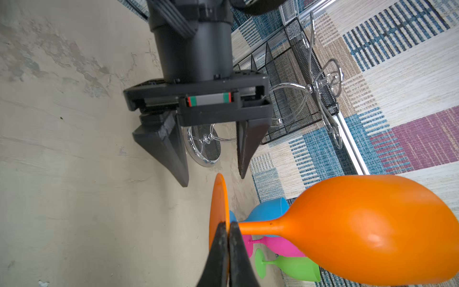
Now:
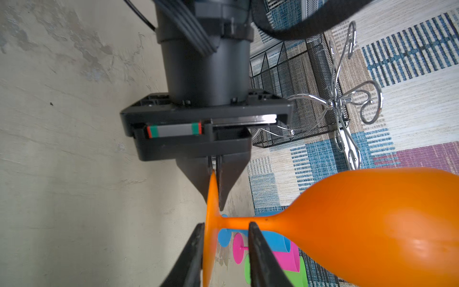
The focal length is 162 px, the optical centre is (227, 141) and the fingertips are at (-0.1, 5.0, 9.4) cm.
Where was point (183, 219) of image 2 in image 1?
[187, 213]
